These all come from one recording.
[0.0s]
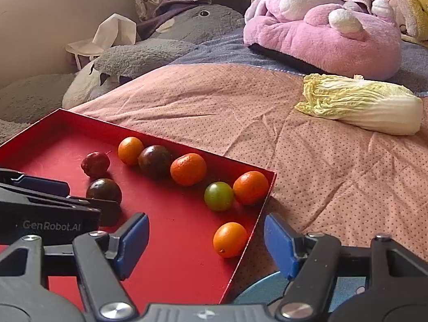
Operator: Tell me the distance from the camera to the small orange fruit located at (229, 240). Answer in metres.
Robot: 0.258 m.
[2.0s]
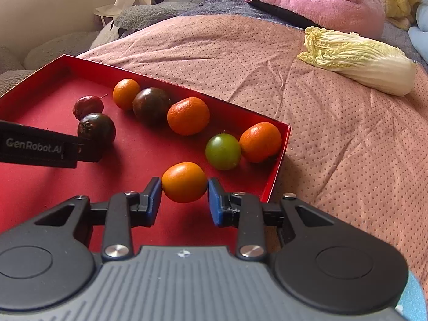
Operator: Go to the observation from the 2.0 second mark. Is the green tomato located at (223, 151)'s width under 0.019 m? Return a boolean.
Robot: False
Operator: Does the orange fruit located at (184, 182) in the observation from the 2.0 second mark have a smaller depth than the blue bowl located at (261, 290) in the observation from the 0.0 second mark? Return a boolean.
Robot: True
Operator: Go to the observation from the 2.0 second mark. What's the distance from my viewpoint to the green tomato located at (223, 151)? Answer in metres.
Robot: 0.185 m.
